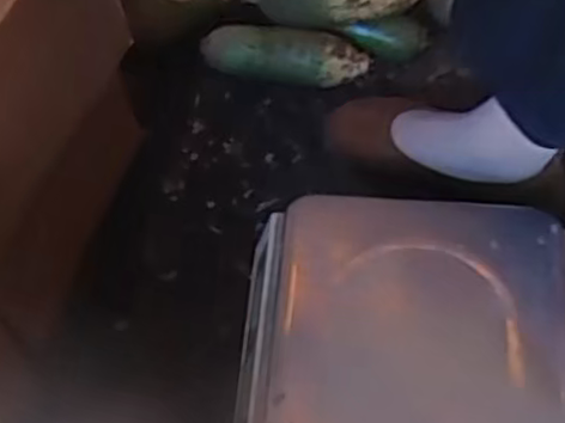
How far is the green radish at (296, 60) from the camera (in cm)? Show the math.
Edge pixels: (199, 46), (369, 67)
True span ~ 18.6 cm
Span in pixels = sqrt((369 - 199)**2 + (67 - 46)**2) = 171 px
Focal length ~ 780 px
Depth = focal length * true span / span in pixels = 780 * 18.6 / 171 = 84.8 cm
